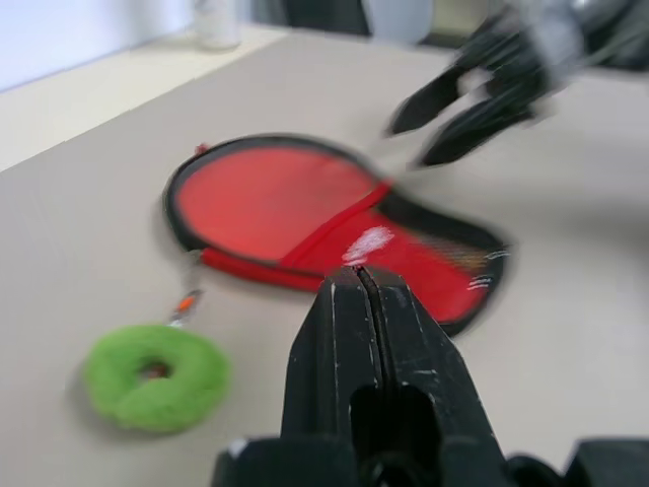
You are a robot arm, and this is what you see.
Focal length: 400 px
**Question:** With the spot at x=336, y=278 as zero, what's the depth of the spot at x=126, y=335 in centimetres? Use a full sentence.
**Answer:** How much farther the spot at x=126, y=335 is than the spot at x=336, y=278 from the camera: 12.7 centimeters.

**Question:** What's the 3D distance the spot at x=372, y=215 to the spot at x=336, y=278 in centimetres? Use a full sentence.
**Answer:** As the crow flies, the spot at x=372, y=215 to the spot at x=336, y=278 is 24.6 centimeters.

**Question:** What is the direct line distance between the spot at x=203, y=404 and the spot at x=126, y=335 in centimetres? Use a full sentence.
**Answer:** Between the spot at x=203, y=404 and the spot at x=126, y=335, the distance is 5.8 centimeters.

